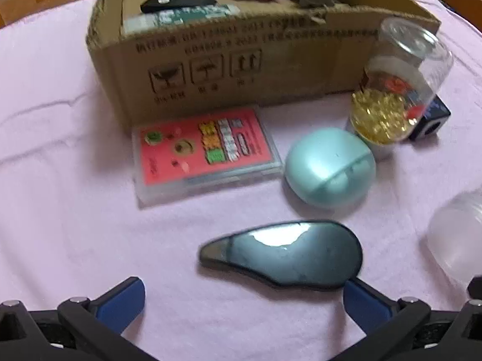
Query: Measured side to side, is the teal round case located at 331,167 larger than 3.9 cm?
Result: Yep.
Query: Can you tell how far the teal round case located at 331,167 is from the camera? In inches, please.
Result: 7 in.
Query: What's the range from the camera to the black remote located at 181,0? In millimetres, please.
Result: 246 mm.
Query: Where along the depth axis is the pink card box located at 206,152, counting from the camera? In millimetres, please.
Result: 182 mm.
